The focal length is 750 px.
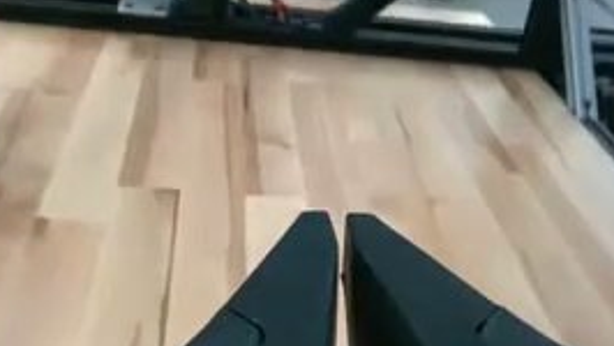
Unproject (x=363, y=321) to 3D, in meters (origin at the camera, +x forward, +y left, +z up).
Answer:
(0.090, -0.007, -0.017)

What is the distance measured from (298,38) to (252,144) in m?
0.220

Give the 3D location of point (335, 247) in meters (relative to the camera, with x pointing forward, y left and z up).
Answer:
(0.093, -0.003, -0.009)

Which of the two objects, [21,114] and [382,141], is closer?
[21,114]

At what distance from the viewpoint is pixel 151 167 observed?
53.1 centimetres

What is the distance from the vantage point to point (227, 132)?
591 mm

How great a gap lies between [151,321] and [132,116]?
234 mm

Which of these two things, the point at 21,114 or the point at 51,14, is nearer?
the point at 21,114

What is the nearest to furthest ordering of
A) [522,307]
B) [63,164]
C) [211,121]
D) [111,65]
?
[522,307], [63,164], [211,121], [111,65]

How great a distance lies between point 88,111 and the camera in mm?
588

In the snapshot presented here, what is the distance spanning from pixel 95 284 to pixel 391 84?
393mm

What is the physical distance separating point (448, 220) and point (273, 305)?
0.467 meters

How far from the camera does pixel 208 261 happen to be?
450 millimetres

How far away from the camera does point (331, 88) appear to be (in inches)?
27.42

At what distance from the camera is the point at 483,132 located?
65.9 cm

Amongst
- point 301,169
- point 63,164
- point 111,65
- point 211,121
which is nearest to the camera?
point 63,164

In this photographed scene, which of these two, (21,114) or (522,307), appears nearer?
(522,307)

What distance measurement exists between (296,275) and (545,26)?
0.762 meters

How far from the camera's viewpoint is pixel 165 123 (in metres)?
0.591

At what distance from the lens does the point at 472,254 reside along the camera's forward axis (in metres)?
0.499

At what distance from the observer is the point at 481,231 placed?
1.716 feet

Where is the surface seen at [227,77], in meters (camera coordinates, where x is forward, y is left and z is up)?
(0.683, 0.074, 0.089)

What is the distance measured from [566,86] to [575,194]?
0.195m
